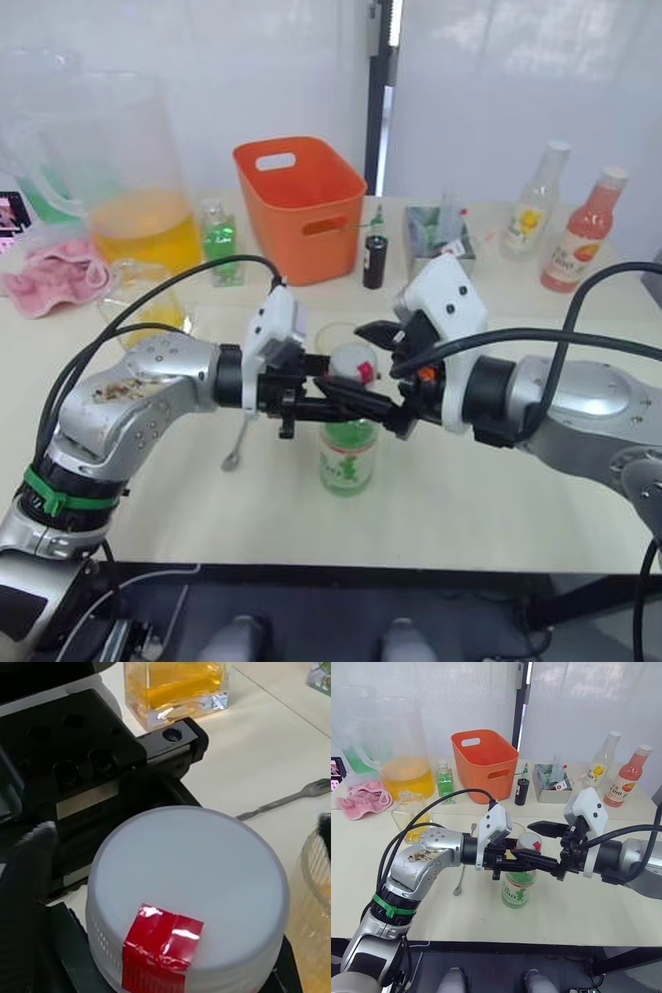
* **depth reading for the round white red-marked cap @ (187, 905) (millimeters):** 90
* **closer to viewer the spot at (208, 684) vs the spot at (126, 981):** spot at (126, 981)
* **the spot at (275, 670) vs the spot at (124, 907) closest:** spot at (124, 907)
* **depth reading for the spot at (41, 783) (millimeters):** 117
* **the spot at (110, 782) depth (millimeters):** 126
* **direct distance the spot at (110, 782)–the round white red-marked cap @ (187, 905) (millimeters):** 50
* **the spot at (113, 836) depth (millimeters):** 102
